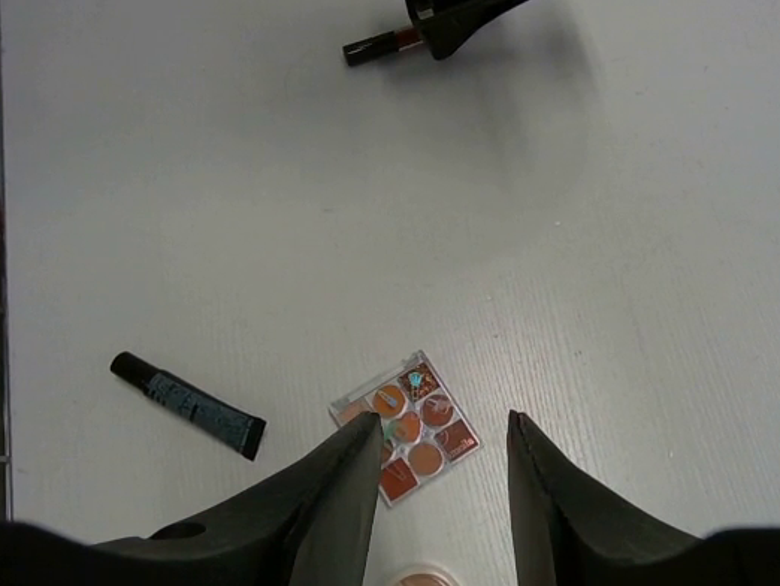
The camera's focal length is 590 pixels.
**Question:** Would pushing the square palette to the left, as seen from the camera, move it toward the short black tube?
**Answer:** yes

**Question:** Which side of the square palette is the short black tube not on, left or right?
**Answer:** right

